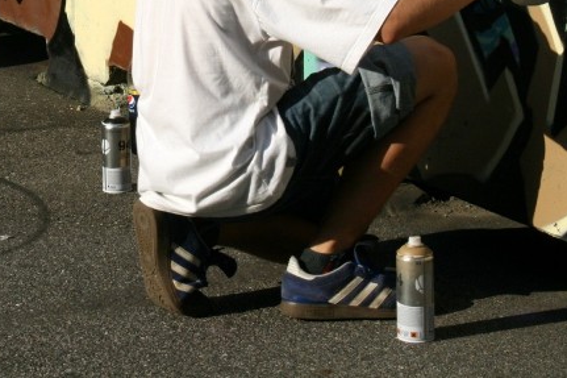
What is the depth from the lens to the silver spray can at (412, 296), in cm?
393.4
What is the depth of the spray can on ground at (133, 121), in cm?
484.4
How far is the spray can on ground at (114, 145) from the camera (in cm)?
487.9
